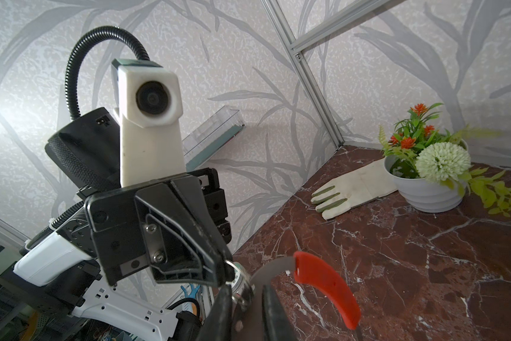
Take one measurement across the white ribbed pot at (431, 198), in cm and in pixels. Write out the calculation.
Physical size ≈ 14.1 cm
Opposite edges: (389, 174), (454, 207)
Size in the image = √((454 − 389)² + (207 − 174)²) = 73 px
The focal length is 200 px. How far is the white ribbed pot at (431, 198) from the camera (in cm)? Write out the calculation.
Depth = focal length × physical size / size in the image = 200 × 14.1 / 73 = 38.6 cm
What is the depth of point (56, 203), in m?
0.608
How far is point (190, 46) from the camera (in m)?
0.628
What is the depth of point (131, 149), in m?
0.143
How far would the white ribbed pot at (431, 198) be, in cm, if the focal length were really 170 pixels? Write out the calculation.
Depth = focal length × physical size / size in the image = 170 × 14.1 / 73 = 32.8 cm
